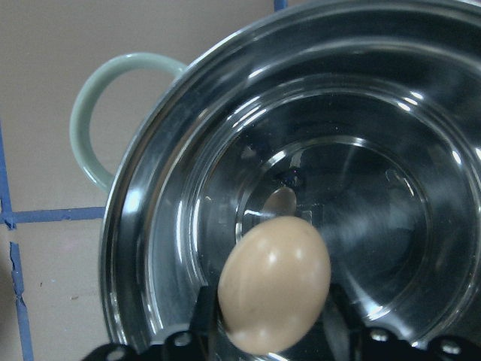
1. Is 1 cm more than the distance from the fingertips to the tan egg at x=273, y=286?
Nope.
